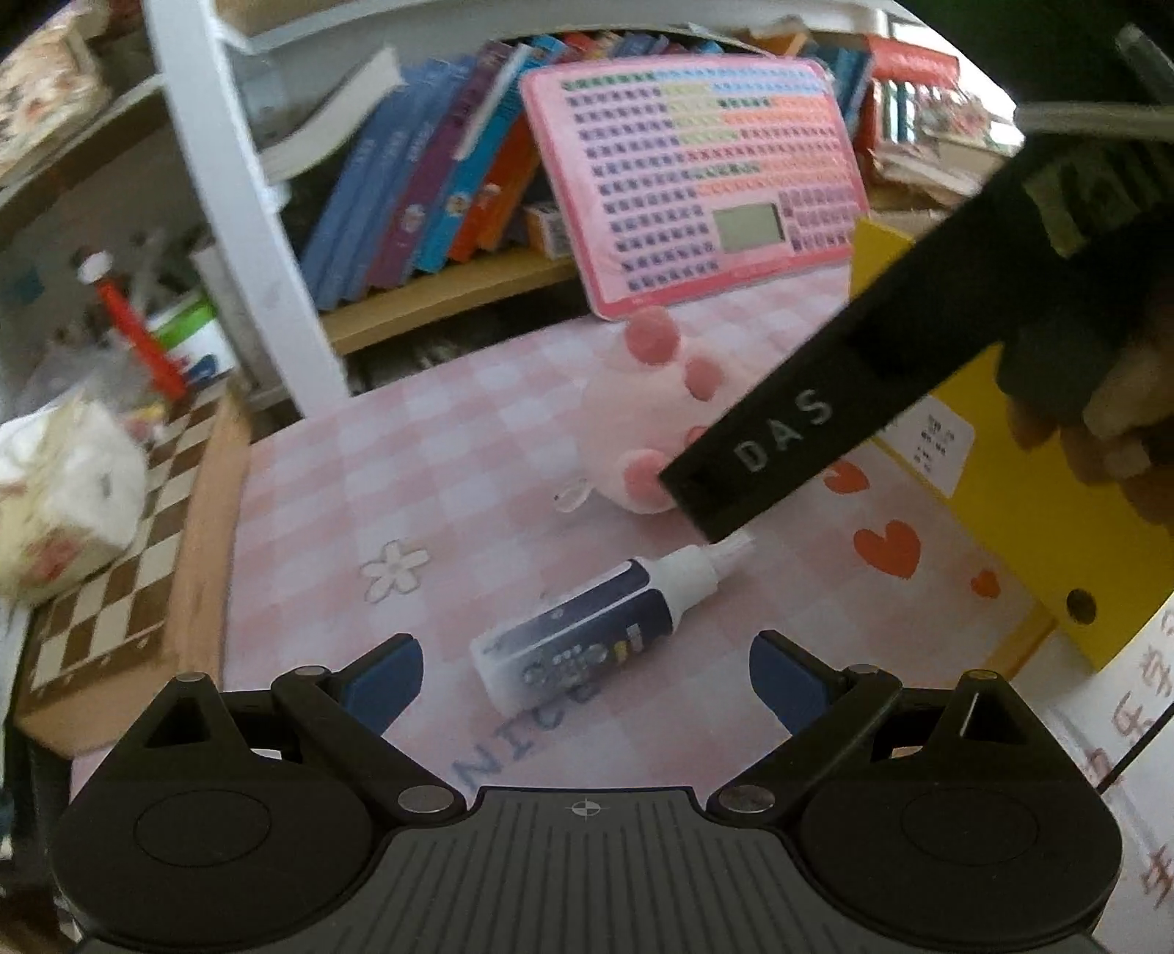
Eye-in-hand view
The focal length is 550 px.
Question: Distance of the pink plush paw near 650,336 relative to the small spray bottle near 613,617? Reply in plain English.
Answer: Straight-line distance, the small spray bottle near 613,617 to the pink plush paw near 650,336: 11.2 centimeters.

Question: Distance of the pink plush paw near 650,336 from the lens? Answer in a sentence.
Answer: Relative to the camera, the pink plush paw near 650,336 sits at a depth of 21.5 centimeters.

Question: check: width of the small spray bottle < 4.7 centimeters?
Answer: Yes

